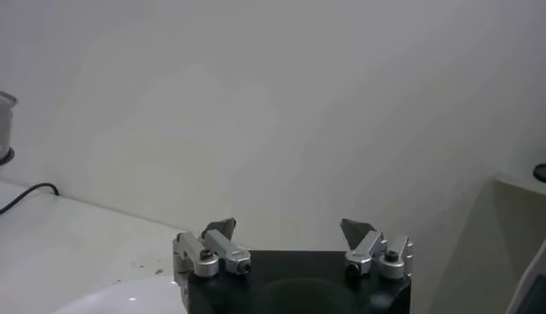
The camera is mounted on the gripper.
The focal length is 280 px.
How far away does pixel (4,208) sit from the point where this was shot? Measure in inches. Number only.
19.6
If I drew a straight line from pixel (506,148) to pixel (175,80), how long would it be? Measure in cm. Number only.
61.4
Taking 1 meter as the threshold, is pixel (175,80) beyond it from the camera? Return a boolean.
false
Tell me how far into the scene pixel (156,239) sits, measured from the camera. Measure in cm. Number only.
53.6
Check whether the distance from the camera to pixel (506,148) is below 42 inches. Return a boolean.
true
